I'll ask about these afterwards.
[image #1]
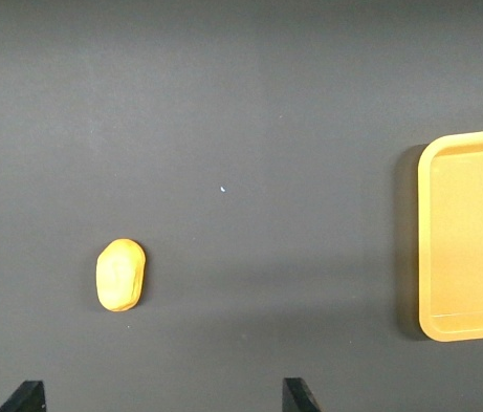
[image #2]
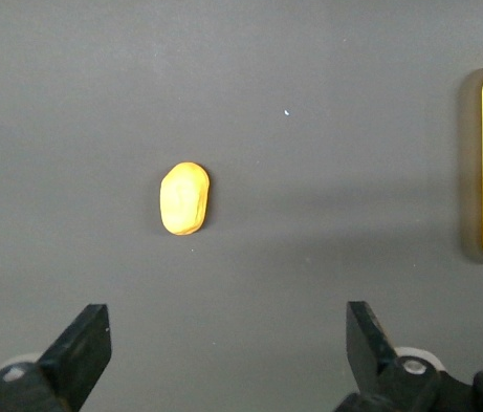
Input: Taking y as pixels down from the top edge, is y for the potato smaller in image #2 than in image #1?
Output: yes
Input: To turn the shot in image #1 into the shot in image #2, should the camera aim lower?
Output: yes
